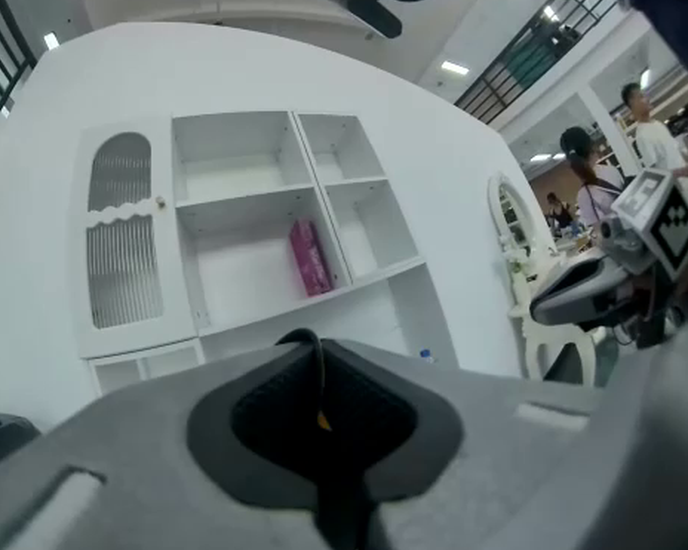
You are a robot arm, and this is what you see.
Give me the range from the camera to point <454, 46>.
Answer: approximately 294.9 cm
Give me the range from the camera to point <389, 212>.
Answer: approximately 79.0 cm
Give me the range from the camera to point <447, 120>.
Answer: approximately 138.0 cm
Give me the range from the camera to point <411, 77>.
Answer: approximately 395.1 cm
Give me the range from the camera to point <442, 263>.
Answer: approximately 106.2 cm
